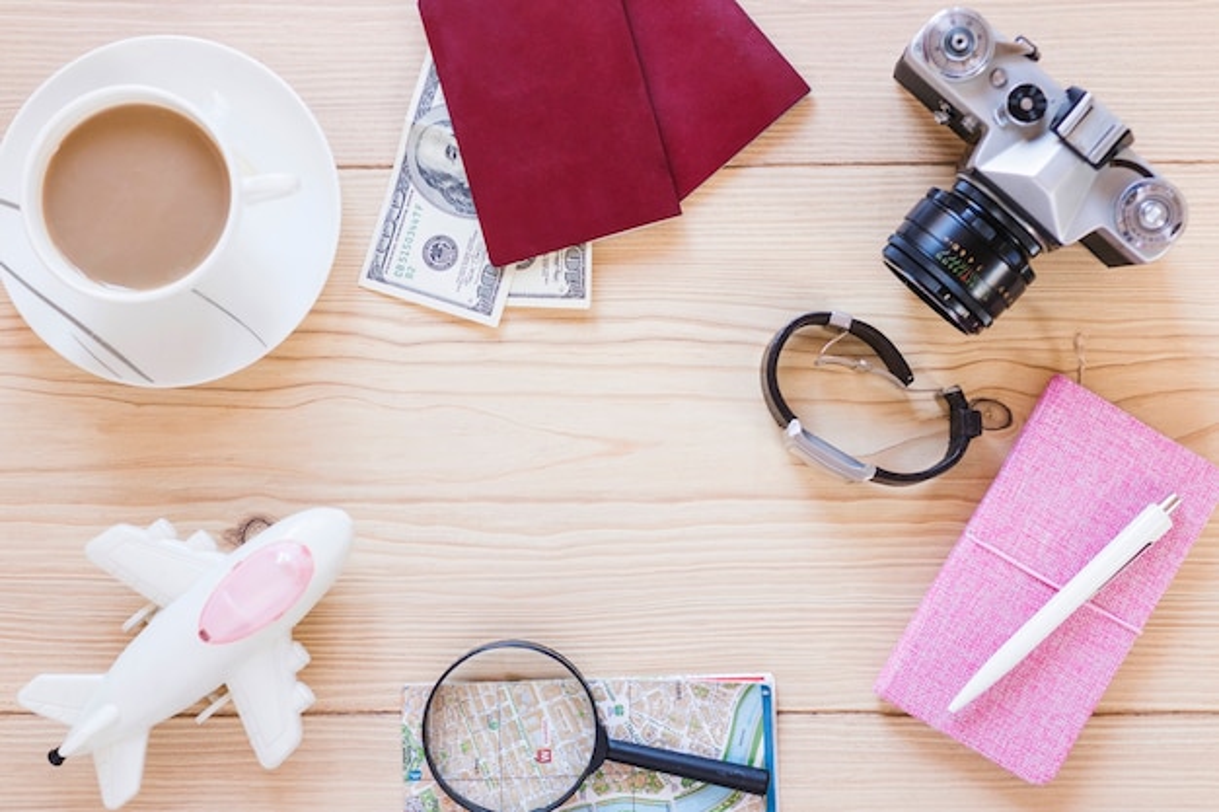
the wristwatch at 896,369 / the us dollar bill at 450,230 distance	20.7 cm
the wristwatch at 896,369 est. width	6.2 cm
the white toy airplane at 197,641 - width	11.9 cm
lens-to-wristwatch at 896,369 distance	83.7 cm
